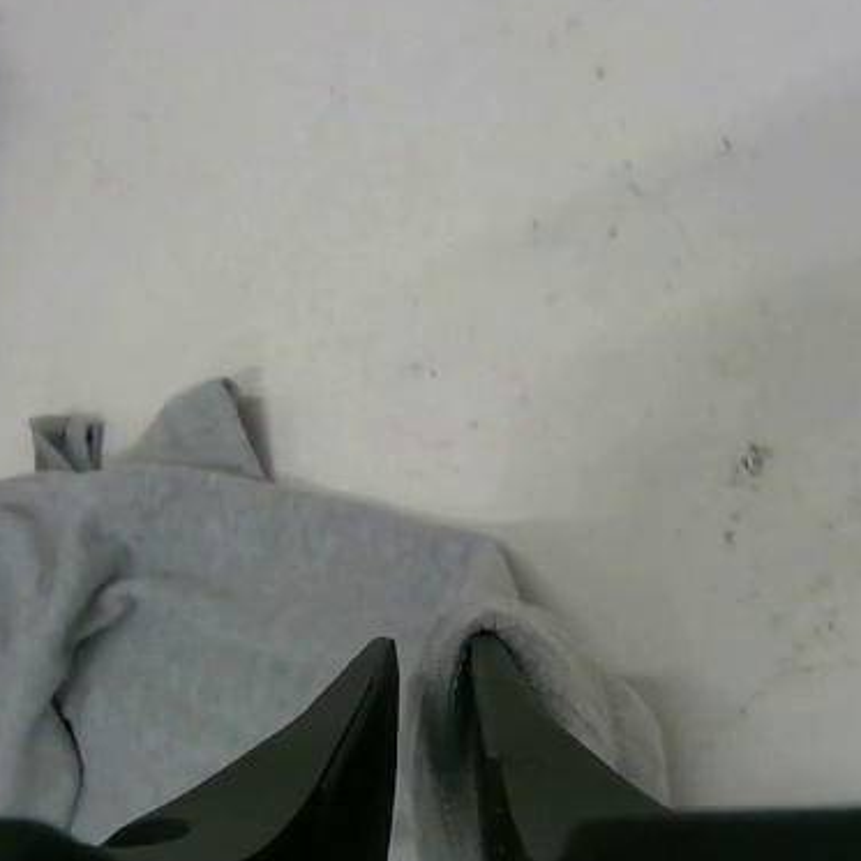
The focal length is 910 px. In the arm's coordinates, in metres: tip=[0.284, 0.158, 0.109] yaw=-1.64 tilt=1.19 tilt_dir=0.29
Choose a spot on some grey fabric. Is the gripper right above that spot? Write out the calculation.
Grey fabric: at (622, 712)
Going straight down, the gripper lands at: (702, 665)
Offset right in the image ~ -0.013 m
Offset up in the image ~ -0.010 m
Image right, in the arm's axes = (cos(yaw), sin(yaw)) = (cos(-1.64), sin(-1.64)) = (-0.069, -0.998)
Image up, in the arm's axes = (-sin(yaw), cos(yaw)) = (0.998, -0.069)
Move = offset right * image right + offset up * image up = -0.013 * (-0.069, -0.998) + (-0.010) * (0.998, -0.069) = (-0.009, 0.014) m
Target = tip + move = (0.284, 0.158) + (-0.009, 0.014) = (0.275, 0.172) m
Distance to move = sqrt((-0.009)**2 + 0.014**2) = 0.017 m
Lined up (within 0.02 m)? 0.017 < 0.02, so yes
